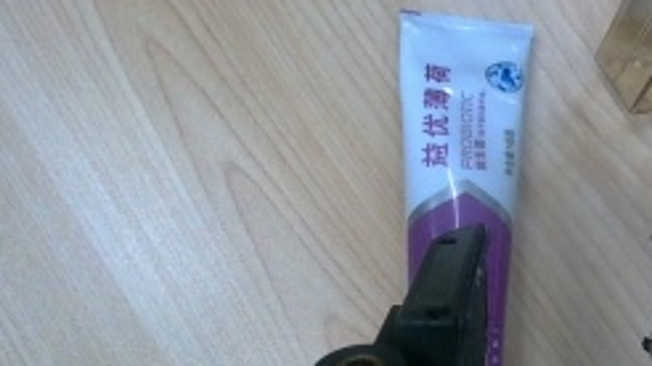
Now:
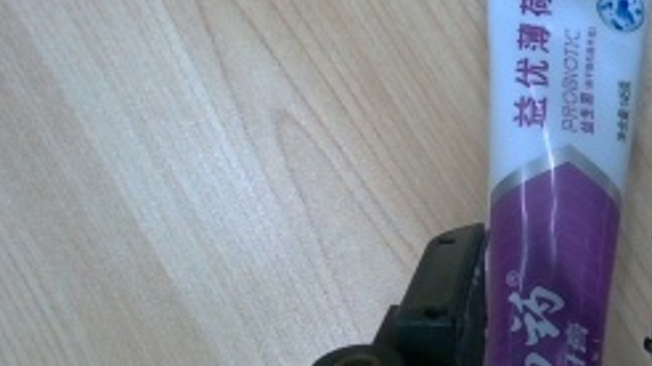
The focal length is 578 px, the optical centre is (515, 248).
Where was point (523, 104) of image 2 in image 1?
[429, 149]
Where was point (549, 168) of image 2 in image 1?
[452, 197]
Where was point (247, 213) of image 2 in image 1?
[202, 248]
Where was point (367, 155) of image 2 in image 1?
[304, 196]
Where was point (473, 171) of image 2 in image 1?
[393, 205]
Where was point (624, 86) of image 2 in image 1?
[509, 133]
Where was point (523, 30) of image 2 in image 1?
[427, 93]
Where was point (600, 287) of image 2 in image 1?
[497, 289]
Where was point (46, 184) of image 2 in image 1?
[19, 231]
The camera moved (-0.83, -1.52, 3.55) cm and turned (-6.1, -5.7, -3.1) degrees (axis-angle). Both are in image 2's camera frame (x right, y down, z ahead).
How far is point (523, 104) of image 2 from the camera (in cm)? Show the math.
Match in image 1: (429, 149)
Lens distortion: small
Without the rotation = (429, 149) rotated by (6.1, 5.7, 3.1) degrees = (493, 82)
Shift in x = 493 - 523 = -30 px
Pixels from centre = 493 - 515 = -22 px
Depth = (focal length * move right - pixels from centre * move ahead) / shift = (578 * (-0.83) - (-22) * 3.55) / (-30) = (-479.74 - (-78.1)) / (-30) = -401.64 / (-30) = 13.4 cm
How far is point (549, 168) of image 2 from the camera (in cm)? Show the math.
Match in image 1: (452, 197)
Lens distortion: small
Without the rotation = (452, 197) rotated by (6.1, 5.7, 3.1) degrees = (514, 133)
Shift in x = 514 - 549 = -35 px
Pixels from centre = 514 - 515 = -1 px
Depth = (focal length * move right - pixels from centre * move ahead) / shift = (578 * (-0.83) - (-1) * 3.55) / (-35) = (-479.74 - (-3.55)) / (-35) = -476.19 / (-35) = 13.6 cm
